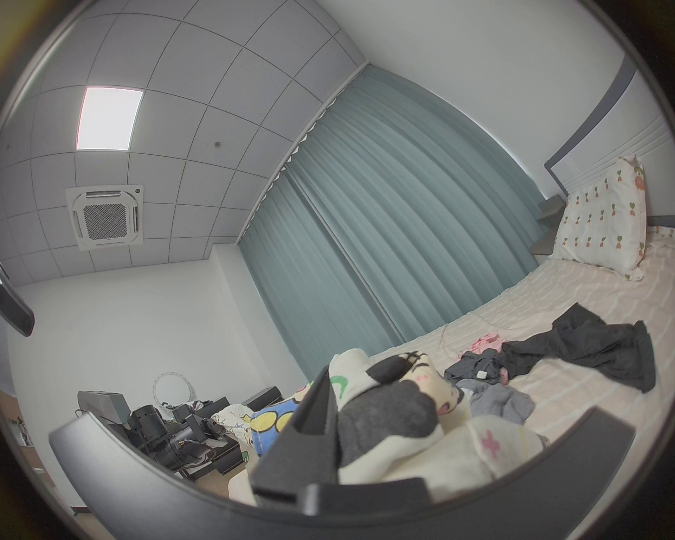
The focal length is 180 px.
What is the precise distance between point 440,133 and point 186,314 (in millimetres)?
3667

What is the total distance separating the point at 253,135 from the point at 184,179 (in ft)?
3.030

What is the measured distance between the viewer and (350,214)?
1762mm

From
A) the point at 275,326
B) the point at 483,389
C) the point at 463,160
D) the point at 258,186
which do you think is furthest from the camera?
the point at 275,326

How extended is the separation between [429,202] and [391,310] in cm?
101.5

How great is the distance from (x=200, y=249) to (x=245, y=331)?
1574 millimetres

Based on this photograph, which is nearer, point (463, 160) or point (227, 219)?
point (463, 160)

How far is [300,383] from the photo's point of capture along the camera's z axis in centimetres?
230.2

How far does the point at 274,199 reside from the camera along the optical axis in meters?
2.367

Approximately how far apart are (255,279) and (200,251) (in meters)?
1.100

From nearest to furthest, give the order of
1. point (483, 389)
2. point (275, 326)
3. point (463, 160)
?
point (483, 389), point (463, 160), point (275, 326)

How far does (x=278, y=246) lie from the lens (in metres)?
2.401

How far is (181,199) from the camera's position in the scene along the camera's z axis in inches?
66.65

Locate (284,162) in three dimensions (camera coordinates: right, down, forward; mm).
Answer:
(-703, -1431, 2163)

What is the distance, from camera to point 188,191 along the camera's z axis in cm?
167.4

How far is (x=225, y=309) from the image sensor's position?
2.602 m

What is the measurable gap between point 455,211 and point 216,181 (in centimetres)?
254.6

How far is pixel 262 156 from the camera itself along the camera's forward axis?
6.307ft

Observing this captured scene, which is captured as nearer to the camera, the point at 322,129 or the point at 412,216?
the point at 412,216

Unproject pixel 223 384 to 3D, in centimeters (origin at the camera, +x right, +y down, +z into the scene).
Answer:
(-151.6, 151.1, 193.3)

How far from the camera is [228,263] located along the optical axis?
2.704 m

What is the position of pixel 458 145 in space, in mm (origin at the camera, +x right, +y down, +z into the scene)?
(993, -1025, 1131)
